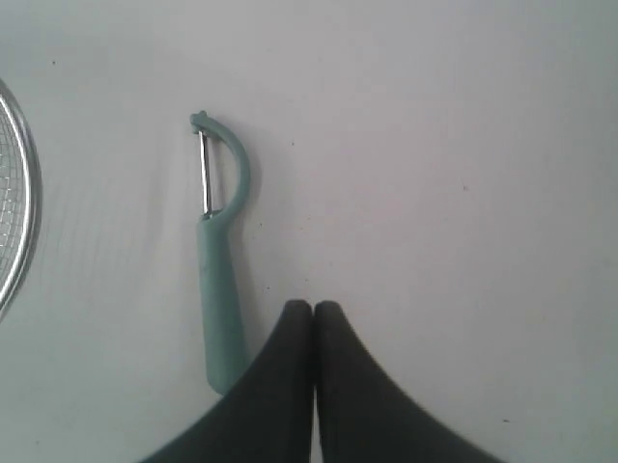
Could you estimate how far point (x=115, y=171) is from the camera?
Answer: around 28.6 centimeters
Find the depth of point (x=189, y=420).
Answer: around 27.6 centimeters
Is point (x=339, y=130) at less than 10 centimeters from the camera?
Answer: no
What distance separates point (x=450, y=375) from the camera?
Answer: around 29.3 centimeters
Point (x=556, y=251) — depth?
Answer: around 30.8 centimeters
